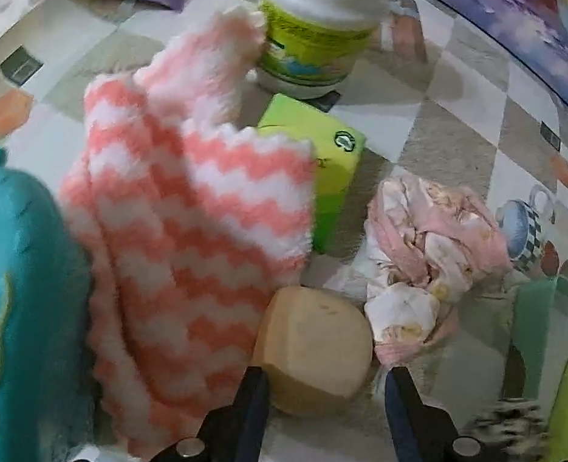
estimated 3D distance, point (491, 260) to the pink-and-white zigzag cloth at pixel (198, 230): 13.8 centimeters
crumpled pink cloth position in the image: (423, 242)
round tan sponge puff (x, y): (314, 345)
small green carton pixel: (335, 157)
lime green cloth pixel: Not visible
